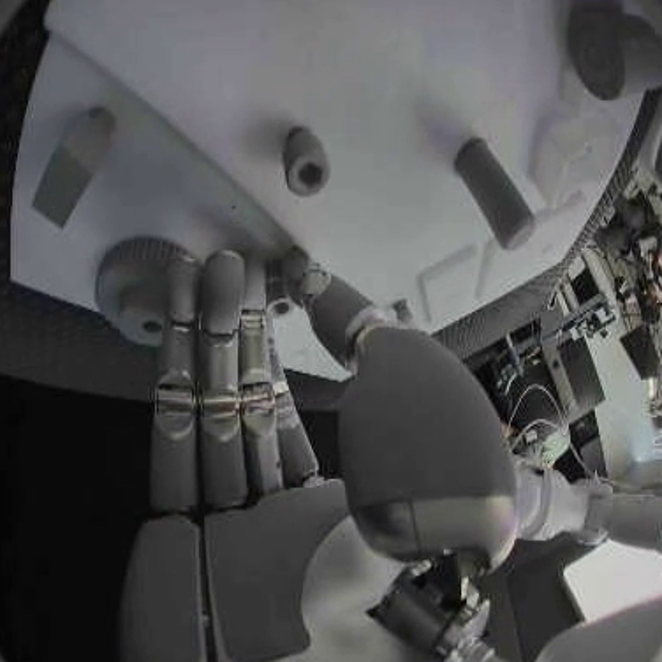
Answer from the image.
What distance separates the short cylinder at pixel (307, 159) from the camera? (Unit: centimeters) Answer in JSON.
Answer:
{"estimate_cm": 5.6}
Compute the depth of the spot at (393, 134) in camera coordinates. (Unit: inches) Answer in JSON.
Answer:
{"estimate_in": 2.8}
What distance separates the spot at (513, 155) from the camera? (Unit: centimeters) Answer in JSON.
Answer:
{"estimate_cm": 8.8}
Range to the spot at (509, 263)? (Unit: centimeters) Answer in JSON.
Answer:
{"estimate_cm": 20.3}
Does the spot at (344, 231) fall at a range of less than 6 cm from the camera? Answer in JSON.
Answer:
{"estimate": false}
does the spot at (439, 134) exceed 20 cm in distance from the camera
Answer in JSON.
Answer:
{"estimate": false}
